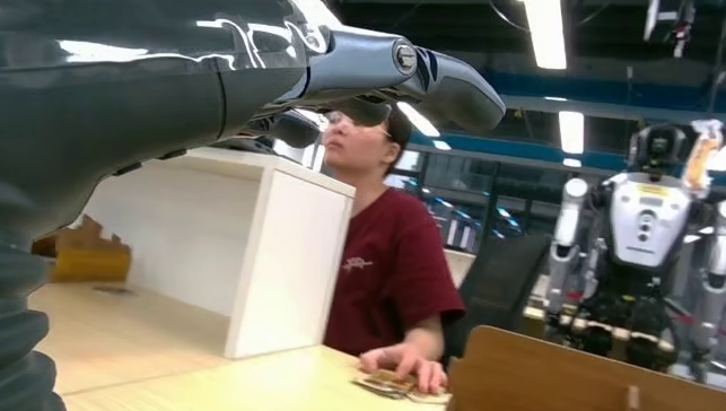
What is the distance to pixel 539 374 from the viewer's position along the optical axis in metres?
0.274

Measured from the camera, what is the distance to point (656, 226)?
74.11 inches

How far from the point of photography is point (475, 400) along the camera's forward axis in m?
0.286

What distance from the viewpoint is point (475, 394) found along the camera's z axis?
28.7 cm

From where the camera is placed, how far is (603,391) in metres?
0.259

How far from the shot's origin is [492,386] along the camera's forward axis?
0.283 m

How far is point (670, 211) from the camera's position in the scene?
187.4 centimetres
